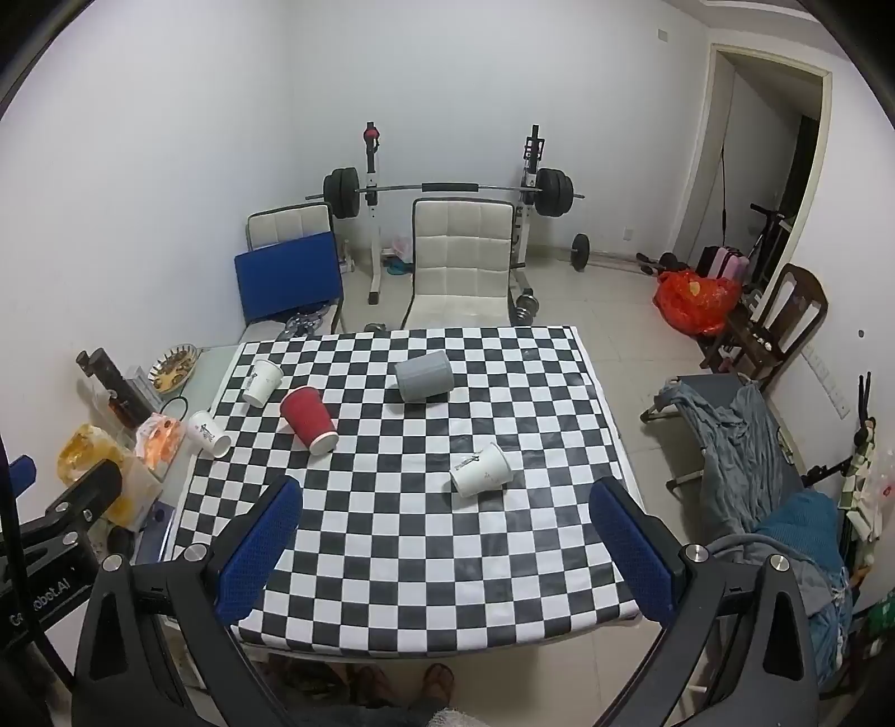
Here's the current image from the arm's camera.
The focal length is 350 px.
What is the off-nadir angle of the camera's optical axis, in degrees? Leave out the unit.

44

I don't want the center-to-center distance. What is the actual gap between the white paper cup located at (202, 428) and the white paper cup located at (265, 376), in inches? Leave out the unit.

3.3

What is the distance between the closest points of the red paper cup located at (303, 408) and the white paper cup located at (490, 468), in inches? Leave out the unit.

8.7

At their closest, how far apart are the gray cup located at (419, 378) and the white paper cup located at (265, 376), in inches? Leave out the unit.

10.5

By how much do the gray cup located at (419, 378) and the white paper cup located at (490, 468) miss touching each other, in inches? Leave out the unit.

6.4

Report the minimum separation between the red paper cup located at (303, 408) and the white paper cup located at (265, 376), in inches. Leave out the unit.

3.6

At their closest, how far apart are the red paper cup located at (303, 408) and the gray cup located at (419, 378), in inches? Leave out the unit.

5.6

